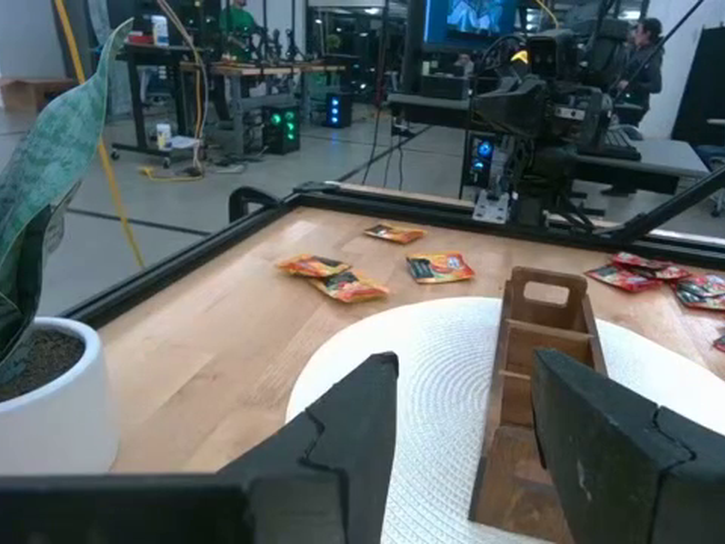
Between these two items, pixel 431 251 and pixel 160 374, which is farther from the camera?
pixel 431 251

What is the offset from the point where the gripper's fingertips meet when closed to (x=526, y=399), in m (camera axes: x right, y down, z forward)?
(0.089, 0.066, 0.213)

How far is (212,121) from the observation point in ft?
12.943

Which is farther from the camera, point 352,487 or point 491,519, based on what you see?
point 491,519

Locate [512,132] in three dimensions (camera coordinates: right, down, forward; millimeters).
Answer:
(171, -159, 541)

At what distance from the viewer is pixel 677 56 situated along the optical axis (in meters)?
3.639

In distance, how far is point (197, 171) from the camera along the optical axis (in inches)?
143.21

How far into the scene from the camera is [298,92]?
4.433m

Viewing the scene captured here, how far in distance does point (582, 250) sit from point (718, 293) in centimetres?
18.0

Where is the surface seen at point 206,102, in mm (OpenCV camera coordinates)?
(-1150, -1266, 3790)

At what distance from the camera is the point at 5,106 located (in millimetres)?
4381

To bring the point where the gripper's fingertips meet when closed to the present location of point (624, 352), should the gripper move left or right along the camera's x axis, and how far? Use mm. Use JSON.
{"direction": "right", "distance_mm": 224}

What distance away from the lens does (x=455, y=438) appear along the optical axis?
0.331 metres

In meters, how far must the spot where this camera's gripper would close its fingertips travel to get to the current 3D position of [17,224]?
0.231

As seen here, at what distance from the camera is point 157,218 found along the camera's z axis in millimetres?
2751

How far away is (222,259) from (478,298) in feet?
1.001

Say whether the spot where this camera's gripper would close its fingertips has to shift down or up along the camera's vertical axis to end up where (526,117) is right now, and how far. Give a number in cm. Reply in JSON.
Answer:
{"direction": "up", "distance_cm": 19.4}

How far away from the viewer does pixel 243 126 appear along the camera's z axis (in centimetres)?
393.8

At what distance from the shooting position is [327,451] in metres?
0.064

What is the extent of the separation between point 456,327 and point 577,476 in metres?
0.398

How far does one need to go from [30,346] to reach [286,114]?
12.995ft

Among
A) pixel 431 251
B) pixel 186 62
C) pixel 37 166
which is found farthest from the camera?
pixel 186 62

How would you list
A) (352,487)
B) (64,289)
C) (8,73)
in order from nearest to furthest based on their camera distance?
1. (352,487)
2. (64,289)
3. (8,73)

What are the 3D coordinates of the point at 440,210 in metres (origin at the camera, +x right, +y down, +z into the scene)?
(0.125, -0.097, 0.772)

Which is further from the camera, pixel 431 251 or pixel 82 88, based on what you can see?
pixel 431 251

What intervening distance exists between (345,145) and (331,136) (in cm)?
47.6

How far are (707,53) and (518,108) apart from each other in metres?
4.162
